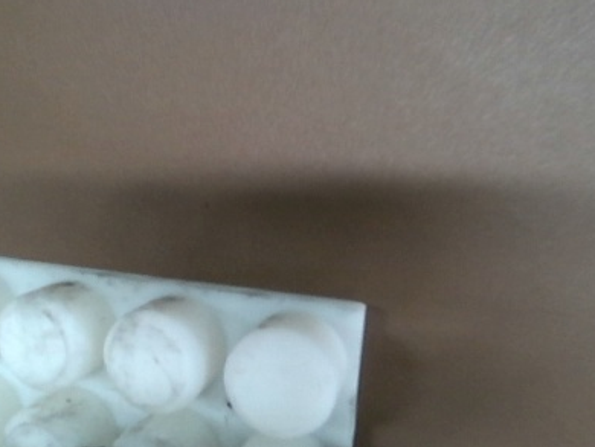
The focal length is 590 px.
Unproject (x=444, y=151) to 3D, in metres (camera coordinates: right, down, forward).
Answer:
(0.033, -0.016, 0.136)

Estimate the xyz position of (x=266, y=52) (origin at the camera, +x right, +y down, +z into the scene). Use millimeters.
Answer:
(-8, -41, 144)

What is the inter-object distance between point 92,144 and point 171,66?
1.22 inches

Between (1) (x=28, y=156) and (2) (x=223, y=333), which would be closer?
(2) (x=223, y=333)

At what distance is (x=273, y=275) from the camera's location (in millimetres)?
151

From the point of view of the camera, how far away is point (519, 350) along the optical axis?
0.449 ft

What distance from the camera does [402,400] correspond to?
147mm

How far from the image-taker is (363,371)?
149mm

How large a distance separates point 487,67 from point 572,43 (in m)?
0.017

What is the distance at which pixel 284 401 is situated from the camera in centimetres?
12.6

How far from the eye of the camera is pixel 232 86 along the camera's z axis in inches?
5.79

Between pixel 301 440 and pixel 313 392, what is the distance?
0.74 inches

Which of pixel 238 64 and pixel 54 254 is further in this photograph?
pixel 54 254

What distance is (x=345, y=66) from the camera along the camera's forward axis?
0.139 metres

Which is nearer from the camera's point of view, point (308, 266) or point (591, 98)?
point (591, 98)

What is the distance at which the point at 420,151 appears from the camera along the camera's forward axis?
0.452ft

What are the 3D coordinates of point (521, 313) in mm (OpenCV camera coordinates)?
(51, 21, 136)

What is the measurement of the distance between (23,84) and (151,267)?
0.203 feet

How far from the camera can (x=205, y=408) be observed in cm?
14.5

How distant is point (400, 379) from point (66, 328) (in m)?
0.083

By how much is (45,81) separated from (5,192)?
0.034 meters
